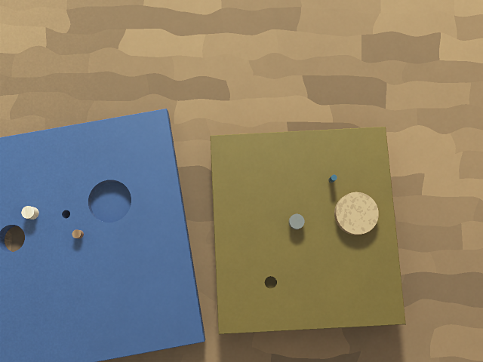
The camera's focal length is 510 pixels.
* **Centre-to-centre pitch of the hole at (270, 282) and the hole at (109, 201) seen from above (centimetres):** 15 centimetres
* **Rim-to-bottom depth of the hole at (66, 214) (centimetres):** 1 centimetre
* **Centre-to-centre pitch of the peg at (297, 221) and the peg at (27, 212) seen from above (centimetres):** 22 centimetres
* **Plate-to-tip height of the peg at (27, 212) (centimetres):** 1 centimetre
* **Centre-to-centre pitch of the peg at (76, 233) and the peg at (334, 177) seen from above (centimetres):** 22 centimetres
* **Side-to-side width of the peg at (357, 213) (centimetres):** 3 centimetres
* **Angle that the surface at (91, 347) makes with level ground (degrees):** 0°
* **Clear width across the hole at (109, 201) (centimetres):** 4 centimetres
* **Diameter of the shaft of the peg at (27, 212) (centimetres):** 1 centimetre
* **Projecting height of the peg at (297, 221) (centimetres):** 1 centimetre
